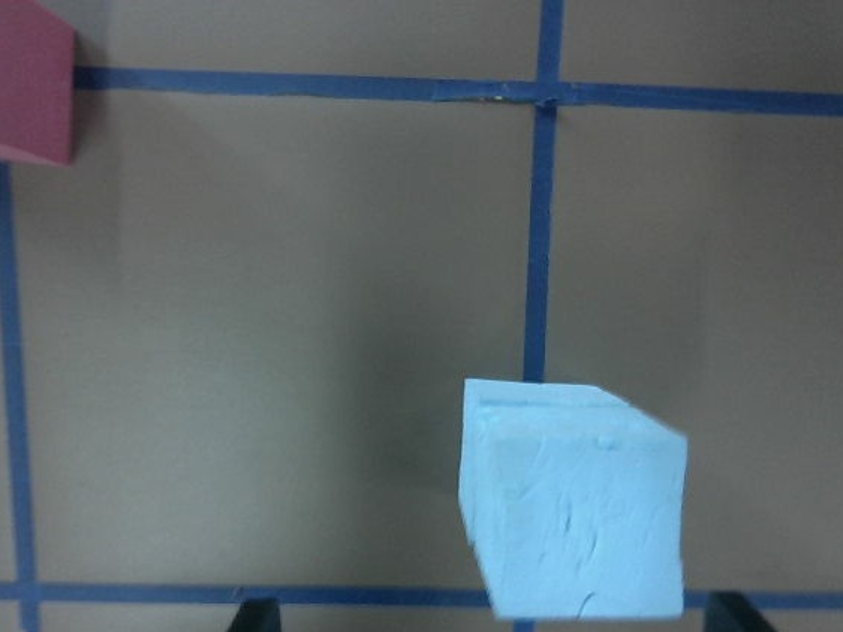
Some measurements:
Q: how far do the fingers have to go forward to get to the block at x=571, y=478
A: 2.3 inches
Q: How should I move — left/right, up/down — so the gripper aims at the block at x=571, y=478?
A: Right by 1.2 inches; up by 0.6 inches
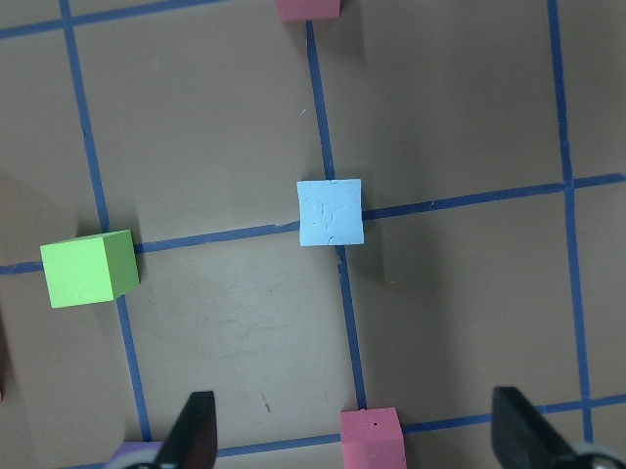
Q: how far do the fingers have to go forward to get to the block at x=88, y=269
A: 10.3 inches
